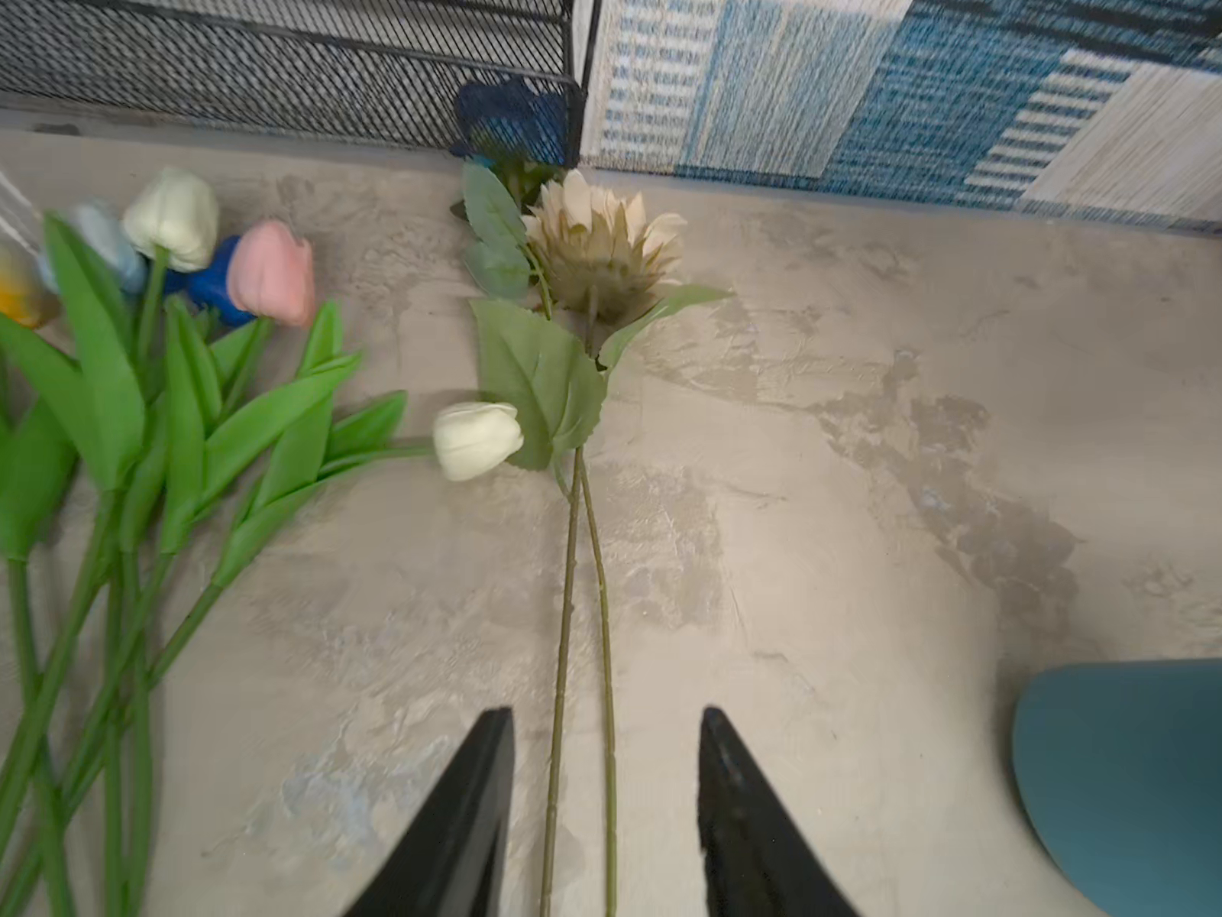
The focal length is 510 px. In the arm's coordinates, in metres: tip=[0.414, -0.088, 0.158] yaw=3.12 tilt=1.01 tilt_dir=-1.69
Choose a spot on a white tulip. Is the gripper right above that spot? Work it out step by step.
White tulip: pixel (475, 428)
Going straight down, the gripper lands at: (542, 756)
Gap right in the image ≈ -0.041 m
Gap up in the image ≈ 0.123 m
Image right, in the arm's axes = (cos(yaw), sin(yaw)) = (cos(3.12), sin(3.12)) = (-1.000, 0.022)
Image up, in the arm's axes = (-sin(yaw), cos(yaw)) = (-0.022, -1.000)
Move = gap right × image right + gap up × image up = -0.041 × (-1.000, 0.022) + 0.123 × (-0.022, -1.000) = (0.038, -0.124) m
Target = tip + move = (0.414, -0.088) + (0.038, -0.124) = (0.452, -0.212) m
Length of the move = √(0.038² + (-0.124)²) = 0.130 m
Lined up (within 0.02 m)? 0.130 ≥ 0.02, so no
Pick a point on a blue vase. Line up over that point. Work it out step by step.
Blue vase: pixel (1188, 769)
Going straight down, the gripper lands at: (542, 756)
Gap right in the image ≈ 0.220 m
Gap up in the image ≈ -0.005 m
Image right, in the arm's axes = (cos(yaw), sin(yaw)) = (cos(3.12), sin(3.12)) = (-1.000, 0.022)
Image up, in the arm's axes = (-sin(yaw), cos(yaw)) = (-0.022, -1.000)
Move = gap right × image right + gap up × image up = 0.220 × (-1.000, 0.022) + (-0.005) × (-0.022, -1.000) = (-0.220, 0.010) m
Target = tip + move = (0.414, -0.088) + (-0.220, 0.010) = (0.194, -0.078) m
Length of the move = √((-0.220)² + 0.010²) = 0.220 m
Lined up already (within 0.02 m)? 0.220 ≥ 0.02, so no
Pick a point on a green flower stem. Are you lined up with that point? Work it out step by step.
Green flower stem: pixel (47, 797)
Going straight down, the gripper lands at: (542, 756)
Gap right in the image ≈ -0.169 m
Gap up in the image ≈ -0.012 m
Image right, in the arm's axes = (cos(yaw), sin(yaw)) = (cos(3.12), sin(3.12)) = (-1.000, 0.022)
Image up, in the arm's axes = (-sin(yaw), cos(yaw)) = (-0.022, -1.000)
Move = gap right × image right + gap up × image up = -0.169 × (-1.000, 0.022) + (-0.012) × (-0.022, -1.000) = (0.169, 0.008) m
Target = tip + move = (0.414, -0.088) + (0.169, 0.008) = (0.583, -0.080) m
Length of the move = √(0.169² + 0.008²) = 0.169 m
Lined up (within 0.02 m)? 0.169 ≥ 0.02, so no
